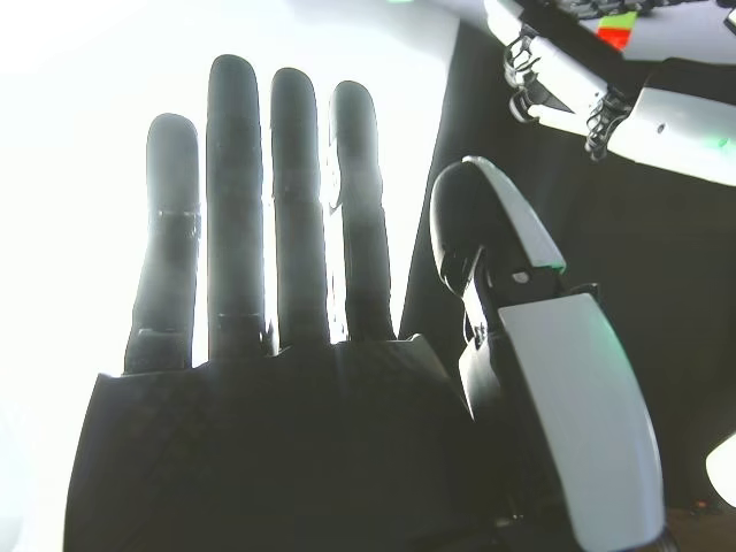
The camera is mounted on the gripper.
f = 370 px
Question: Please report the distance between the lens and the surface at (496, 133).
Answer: 57.5 centimetres or so.

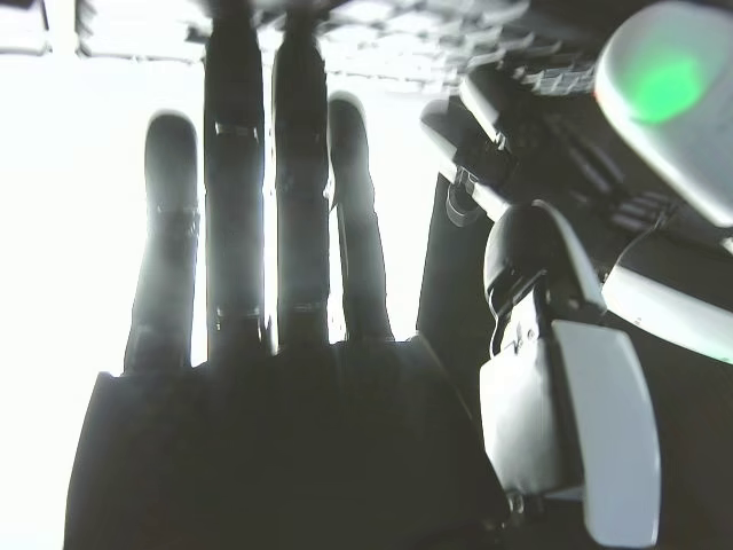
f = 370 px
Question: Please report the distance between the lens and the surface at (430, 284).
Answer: 52.4 centimetres or so.

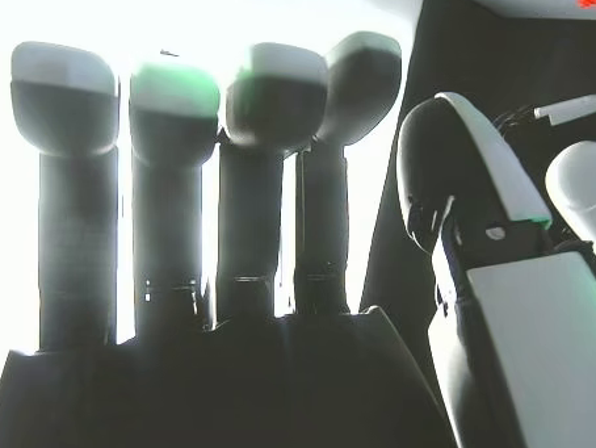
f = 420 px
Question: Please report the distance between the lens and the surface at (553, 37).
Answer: 56.4 centimetres or so.

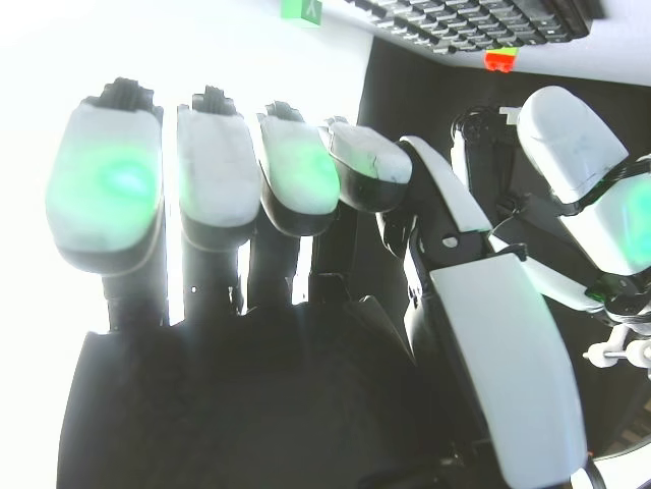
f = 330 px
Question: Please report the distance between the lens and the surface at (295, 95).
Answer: 42.1 centimetres or so.

